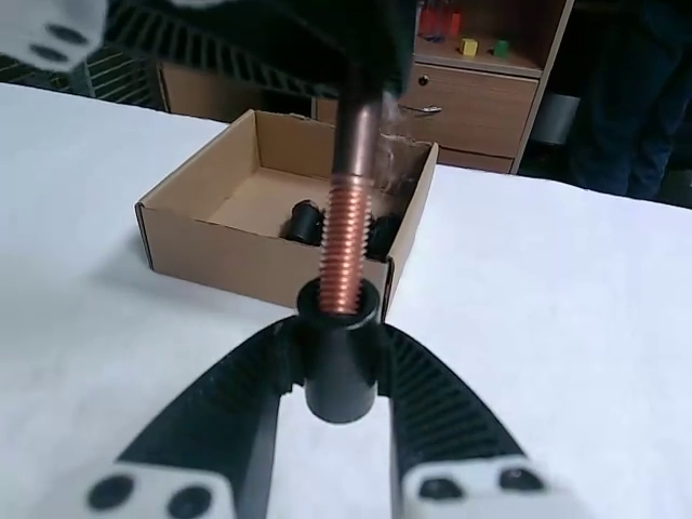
The black sleeve near (343, 373) lies at roughly 11.8 cm from the camera.
In this photo, of the wooden cabinet near (476, 97) and the point at (91, 280), the more distant one is the wooden cabinet near (476, 97).
The point at (438, 106) and the point at (193, 261) differ in depth, and the closer of them is the point at (193, 261).
The distance between the lens and the point at (258, 461) is 8.9 cm.
The distance between the lens and the point at (123, 355) is 25.6 cm.
The camera depth at the point at (435, 471) is 7.9 cm.
